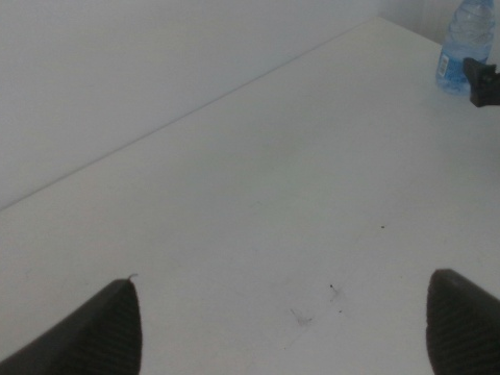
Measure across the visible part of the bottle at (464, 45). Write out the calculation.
True size ≈ 6.0 cm
Edges: (445, 40), (488, 51)
Size in pixels = √((488 - 445)² + (51 - 40)²) = 44 px
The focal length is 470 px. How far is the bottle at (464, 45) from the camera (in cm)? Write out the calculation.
Depth = focal length × true size / size in pixels = 470 × 6.0 / 44 = 64.1 cm
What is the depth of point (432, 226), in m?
0.545
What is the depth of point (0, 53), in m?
0.499
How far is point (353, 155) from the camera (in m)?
0.630
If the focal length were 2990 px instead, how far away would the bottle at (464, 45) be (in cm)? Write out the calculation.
Depth = focal length × true size / size in pixels = 2990 × 6.0 / 44 = 407.7 cm
